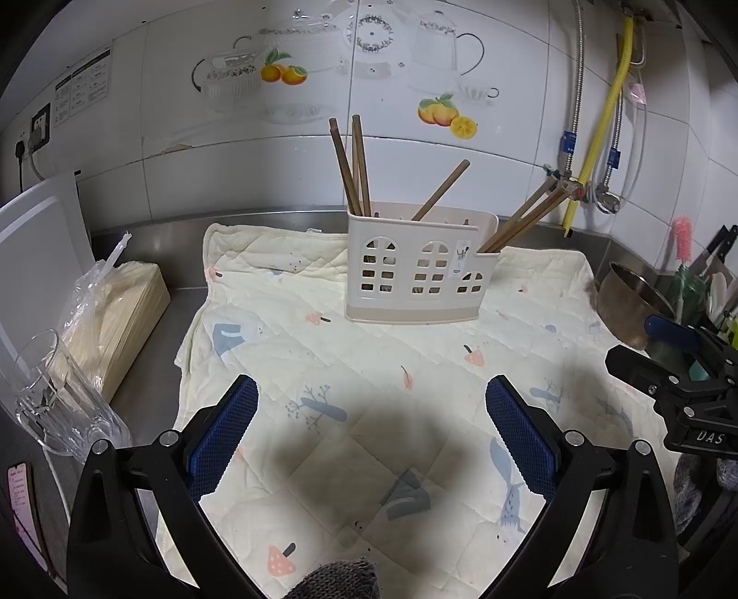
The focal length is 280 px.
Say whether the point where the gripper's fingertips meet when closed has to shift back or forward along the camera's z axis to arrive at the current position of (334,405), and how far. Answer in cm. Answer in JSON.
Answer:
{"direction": "forward", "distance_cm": 13.1}

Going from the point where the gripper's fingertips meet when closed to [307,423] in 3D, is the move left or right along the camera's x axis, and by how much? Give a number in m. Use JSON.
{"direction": "left", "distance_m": 0.059}

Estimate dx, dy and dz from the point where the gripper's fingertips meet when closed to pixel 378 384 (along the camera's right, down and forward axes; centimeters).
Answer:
(0.8, 5.6, 15.9)

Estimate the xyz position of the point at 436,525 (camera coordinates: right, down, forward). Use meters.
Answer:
(0.051, 0.180, 0.167)

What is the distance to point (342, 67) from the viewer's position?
0.290 metres

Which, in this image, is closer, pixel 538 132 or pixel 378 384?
pixel 378 384

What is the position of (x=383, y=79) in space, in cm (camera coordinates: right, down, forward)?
(1.7, -30.4, 30.8)

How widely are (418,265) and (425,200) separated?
160 millimetres

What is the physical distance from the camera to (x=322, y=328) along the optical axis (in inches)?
13.81

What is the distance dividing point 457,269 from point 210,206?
37.0 cm

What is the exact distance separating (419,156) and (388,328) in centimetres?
25.8

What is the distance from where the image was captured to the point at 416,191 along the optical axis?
418mm

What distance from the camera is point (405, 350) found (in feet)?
1.092

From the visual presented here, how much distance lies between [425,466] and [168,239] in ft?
1.507

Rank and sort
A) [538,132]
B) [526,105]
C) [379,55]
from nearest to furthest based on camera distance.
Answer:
[379,55], [526,105], [538,132]

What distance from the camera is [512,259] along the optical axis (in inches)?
18.60

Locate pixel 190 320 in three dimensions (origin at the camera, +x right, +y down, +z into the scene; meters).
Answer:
(-0.262, 0.032, 0.351)

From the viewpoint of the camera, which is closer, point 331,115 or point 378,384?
point 378,384

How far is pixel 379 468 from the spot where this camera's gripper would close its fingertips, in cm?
13.7

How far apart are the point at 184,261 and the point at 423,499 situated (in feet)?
1.484

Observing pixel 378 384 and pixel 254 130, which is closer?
pixel 378 384

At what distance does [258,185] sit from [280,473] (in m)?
0.370

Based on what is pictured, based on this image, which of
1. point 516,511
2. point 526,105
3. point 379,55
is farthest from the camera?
point 526,105

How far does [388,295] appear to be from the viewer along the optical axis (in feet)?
1.142

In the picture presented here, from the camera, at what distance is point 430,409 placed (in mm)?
267

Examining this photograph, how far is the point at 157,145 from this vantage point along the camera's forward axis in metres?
0.292

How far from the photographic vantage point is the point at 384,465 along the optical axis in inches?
8.45
